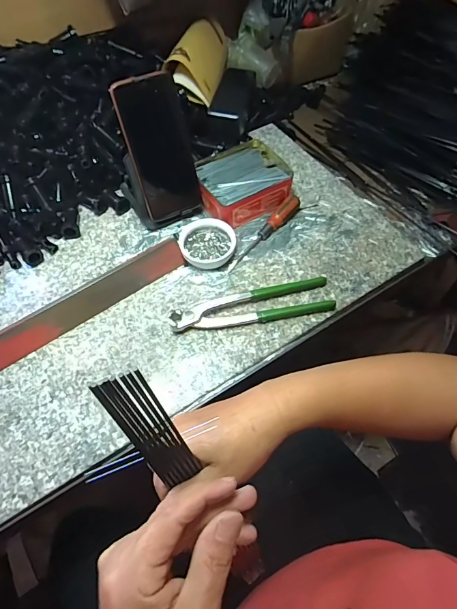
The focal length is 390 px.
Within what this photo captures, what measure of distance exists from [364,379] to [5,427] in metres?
0.366

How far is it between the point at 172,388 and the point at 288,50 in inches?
24.94

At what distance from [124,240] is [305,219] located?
0.262m

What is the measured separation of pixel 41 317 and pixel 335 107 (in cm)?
61.6

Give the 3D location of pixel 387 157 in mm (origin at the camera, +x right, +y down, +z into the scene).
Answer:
(265, -245, 643)

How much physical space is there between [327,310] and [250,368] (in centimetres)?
12.3

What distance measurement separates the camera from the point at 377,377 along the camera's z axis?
0.329 m

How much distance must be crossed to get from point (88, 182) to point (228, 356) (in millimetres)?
338

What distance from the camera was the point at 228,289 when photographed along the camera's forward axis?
0.495 meters

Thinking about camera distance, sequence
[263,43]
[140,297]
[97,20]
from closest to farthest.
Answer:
[140,297]
[97,20]
[263,43]

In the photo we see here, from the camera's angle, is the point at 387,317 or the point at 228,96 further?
the point at 387,317

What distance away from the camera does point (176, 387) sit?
427 mm

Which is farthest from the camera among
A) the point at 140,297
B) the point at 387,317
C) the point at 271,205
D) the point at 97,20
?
the point at 387,317

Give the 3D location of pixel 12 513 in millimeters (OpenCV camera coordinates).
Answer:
(-205, 199, 365)

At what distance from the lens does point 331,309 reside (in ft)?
1.570

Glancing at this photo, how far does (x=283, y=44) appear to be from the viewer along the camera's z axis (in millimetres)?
686

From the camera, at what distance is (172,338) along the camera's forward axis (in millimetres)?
461

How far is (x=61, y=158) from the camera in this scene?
1.811 feet

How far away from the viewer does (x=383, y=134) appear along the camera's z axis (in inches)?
25.51

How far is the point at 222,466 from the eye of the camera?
0.940 feet

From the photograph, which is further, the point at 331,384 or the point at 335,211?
the point at 335,211

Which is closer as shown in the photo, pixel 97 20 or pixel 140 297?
pixel 140 297

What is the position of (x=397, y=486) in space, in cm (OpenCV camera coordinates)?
(45.6, 49.1, 104.0)
